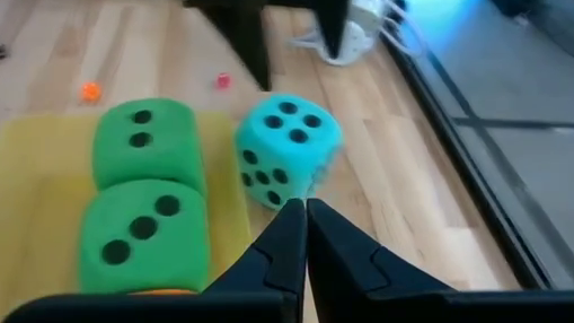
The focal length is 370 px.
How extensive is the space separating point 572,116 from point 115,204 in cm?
285.3

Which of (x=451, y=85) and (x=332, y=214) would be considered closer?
(x=332, y=214)

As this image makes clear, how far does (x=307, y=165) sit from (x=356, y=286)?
0.244 m

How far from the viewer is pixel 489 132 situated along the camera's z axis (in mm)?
2067

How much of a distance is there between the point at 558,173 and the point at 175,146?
2.251 metres

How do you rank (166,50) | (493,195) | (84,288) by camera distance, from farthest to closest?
(166,50)
(493,195)
(84,288)

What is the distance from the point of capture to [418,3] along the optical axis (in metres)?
3.099

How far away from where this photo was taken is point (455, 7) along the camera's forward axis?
10.405 feet

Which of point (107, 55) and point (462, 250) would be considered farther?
point (107, 55)

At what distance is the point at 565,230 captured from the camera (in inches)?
65.67

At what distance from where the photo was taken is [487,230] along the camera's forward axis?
1.301 ft

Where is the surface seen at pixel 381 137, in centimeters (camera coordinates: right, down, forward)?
(11.8, -3.0, 46.5)

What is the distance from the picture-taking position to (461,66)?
2.522 meters

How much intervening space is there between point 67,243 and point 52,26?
348mm

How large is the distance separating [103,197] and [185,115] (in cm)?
8.7

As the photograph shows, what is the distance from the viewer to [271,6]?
64.6 cm

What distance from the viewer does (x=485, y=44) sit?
2.816 metres

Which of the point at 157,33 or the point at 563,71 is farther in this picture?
the point at 563,71

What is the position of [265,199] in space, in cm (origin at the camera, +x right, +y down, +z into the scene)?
(-2.1, 3.6, 35.1)

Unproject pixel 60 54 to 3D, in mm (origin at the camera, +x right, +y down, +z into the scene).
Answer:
(-289, -136, 455)

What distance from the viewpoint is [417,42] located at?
0.611 meters

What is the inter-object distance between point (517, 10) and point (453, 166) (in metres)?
3.552

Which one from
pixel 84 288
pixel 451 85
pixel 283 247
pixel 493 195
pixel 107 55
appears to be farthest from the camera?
pixel 451 85
